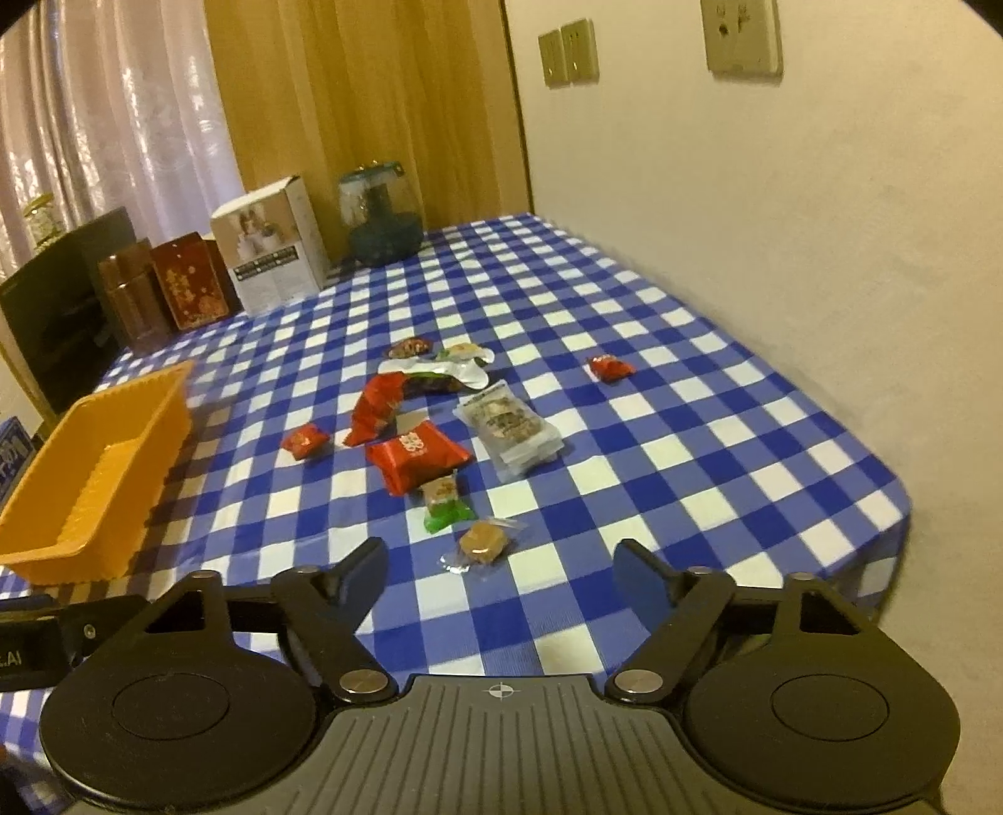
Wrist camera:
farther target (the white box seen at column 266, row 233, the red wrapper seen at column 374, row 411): white box
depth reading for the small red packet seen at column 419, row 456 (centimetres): 30.9
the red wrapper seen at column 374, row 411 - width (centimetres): 3.0
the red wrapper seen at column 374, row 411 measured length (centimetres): 6.5
